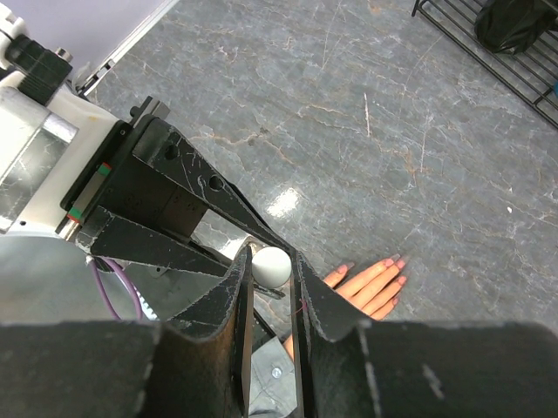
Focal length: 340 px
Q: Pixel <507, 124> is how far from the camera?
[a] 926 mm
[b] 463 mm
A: b
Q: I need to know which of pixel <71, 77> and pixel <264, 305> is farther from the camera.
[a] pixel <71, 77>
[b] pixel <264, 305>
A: a
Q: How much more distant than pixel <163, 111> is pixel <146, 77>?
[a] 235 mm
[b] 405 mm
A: b
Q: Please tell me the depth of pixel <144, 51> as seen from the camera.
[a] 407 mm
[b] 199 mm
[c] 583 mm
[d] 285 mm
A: c
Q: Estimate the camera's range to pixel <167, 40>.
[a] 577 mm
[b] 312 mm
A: a
